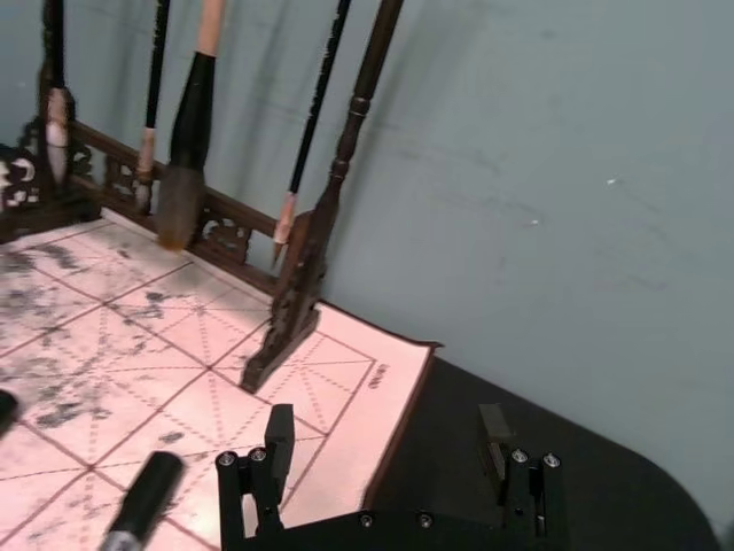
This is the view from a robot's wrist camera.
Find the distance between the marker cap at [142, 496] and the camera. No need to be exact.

22 centimeters

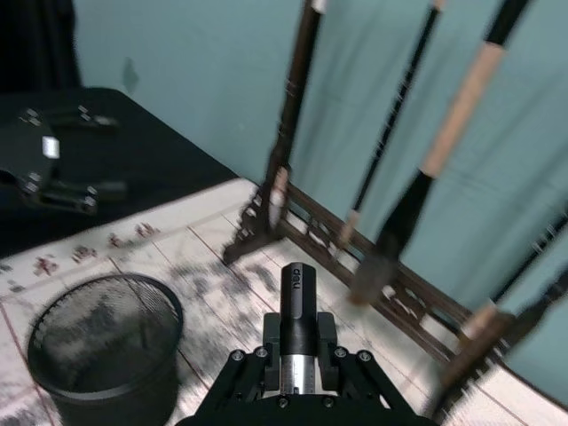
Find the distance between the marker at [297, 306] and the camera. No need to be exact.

16 centimeters

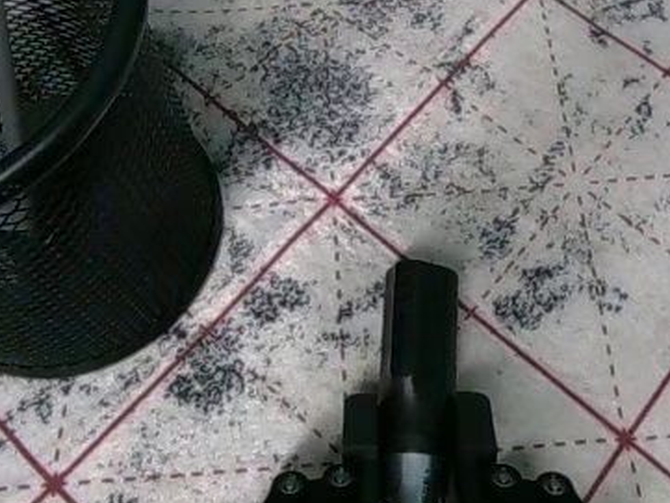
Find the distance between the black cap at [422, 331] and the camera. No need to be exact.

17 centimeters

